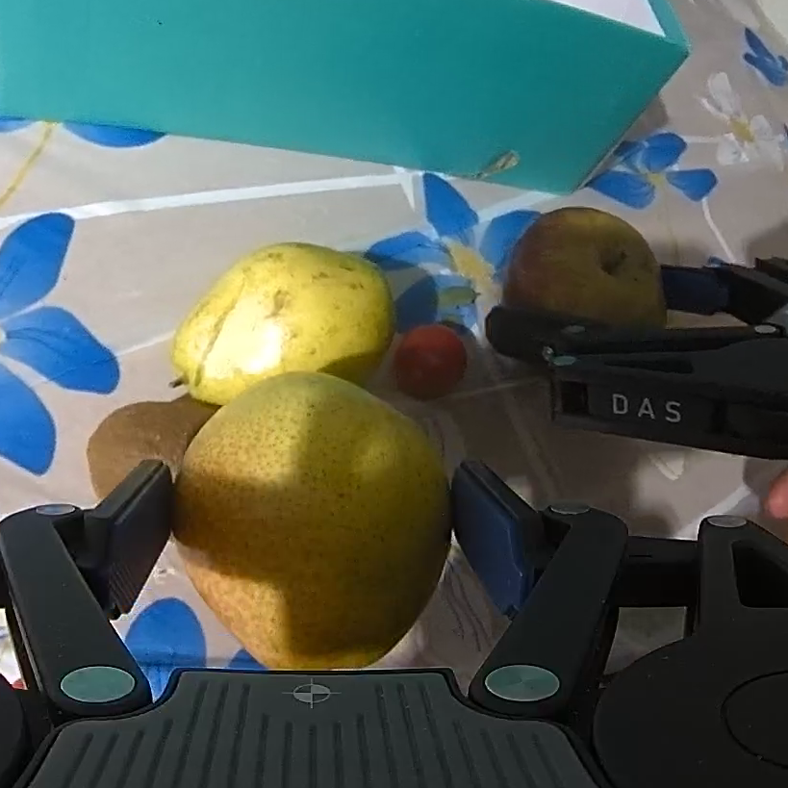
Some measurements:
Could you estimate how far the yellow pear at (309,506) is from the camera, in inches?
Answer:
4.6 inches
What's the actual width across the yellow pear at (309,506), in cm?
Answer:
5.1 centimeters
